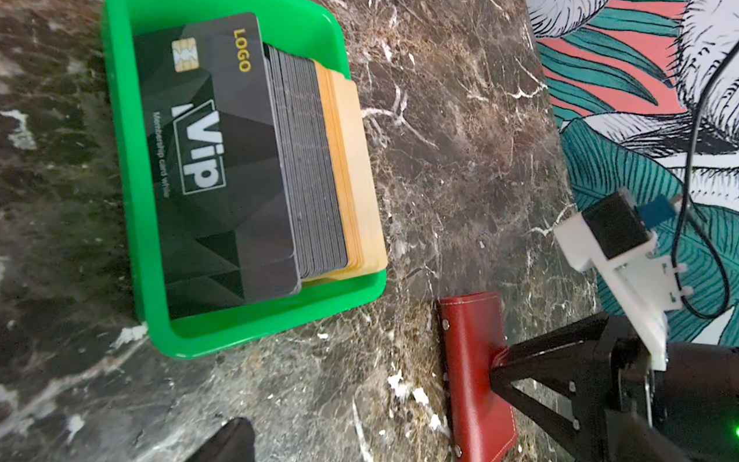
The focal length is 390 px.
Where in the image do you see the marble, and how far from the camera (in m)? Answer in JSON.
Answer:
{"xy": [414, 458], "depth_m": 0.232}

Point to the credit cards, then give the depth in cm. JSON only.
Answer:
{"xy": [222, 166], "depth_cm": 14.9}

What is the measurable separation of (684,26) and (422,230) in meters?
0.544

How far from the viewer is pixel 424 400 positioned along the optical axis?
247mm

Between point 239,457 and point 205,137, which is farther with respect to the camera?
point 205,137

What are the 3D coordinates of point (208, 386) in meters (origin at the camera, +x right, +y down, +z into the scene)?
(-0.061, 0.056, 0.166)

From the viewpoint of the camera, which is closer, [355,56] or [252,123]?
[252,123]

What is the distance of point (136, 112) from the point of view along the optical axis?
4.97 inches

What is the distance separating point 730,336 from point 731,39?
0.399 m

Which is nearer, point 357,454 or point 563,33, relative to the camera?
point 357,454

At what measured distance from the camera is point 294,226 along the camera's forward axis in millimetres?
152

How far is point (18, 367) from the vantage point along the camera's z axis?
0.436 feet

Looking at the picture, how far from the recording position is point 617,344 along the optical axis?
0.689 ft

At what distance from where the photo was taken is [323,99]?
0.173 m

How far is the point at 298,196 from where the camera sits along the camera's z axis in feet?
0.510

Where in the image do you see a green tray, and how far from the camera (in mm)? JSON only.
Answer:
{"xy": [258, 322], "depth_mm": 142}

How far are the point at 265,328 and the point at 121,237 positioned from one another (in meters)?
0.062

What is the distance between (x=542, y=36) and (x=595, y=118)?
16.8cm

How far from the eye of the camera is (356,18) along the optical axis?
0.269m

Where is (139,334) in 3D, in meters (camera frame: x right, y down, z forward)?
(-0.079, 0.034, 0.154)
